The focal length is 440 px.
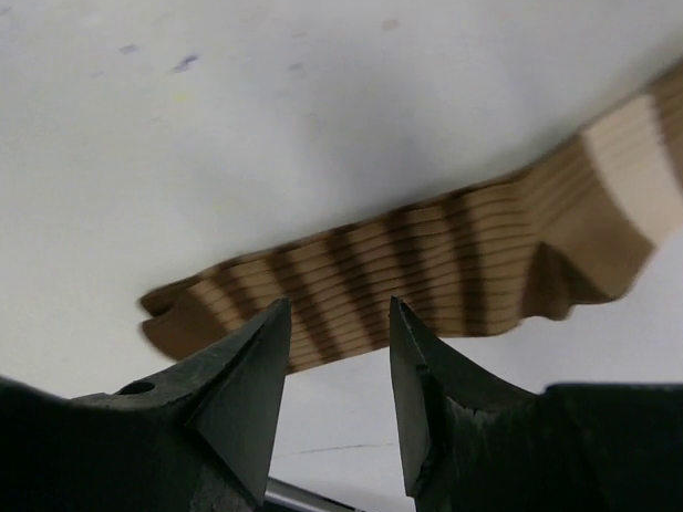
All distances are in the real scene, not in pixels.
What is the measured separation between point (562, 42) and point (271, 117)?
99 millimetres

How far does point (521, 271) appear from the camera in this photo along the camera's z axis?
7.46 inches

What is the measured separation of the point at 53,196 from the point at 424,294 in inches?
5.94

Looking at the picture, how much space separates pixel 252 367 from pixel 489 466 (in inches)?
2.46

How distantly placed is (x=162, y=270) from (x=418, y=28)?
134 mm

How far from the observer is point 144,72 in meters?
0.133

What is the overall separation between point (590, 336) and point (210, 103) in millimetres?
235

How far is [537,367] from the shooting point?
26.1cm

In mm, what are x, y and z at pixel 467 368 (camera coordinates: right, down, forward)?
(26, 23, 88)

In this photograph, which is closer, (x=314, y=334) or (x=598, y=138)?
(x=598, y=138)

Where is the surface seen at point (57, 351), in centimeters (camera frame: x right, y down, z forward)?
(-13.3, 4.5, 20.6)

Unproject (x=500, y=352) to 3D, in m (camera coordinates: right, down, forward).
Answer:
(0.091, 0.055, 0.246)

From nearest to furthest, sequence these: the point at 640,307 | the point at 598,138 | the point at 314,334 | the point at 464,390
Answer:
the point at 464,390, the point at 598,138, the point at 314,334, the point at 640,307

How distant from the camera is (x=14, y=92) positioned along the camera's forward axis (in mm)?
133

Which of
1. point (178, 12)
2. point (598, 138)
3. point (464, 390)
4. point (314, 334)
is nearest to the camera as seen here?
point (464, 390)

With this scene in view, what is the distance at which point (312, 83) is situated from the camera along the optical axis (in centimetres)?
14.1

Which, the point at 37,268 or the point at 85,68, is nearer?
the point at 85,68

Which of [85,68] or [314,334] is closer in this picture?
[85,68]

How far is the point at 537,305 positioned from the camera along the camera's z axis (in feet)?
0.674

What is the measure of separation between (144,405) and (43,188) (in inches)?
5.02

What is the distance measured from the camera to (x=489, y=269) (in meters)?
0.188

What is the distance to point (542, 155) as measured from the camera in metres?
0.167

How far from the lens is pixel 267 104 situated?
143 mm
